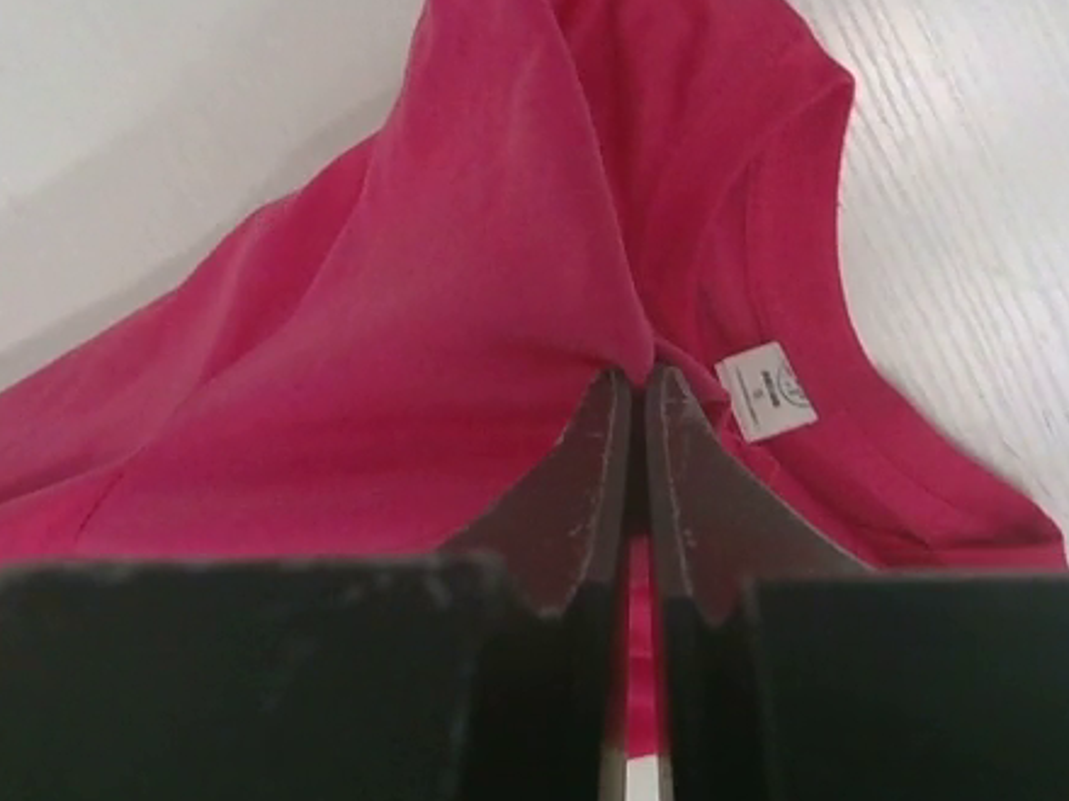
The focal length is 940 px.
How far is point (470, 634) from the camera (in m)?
0.03
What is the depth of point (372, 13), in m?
0.29
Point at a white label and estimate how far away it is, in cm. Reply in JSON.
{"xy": [768, 389], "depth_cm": 27.7}
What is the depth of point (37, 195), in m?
0.32
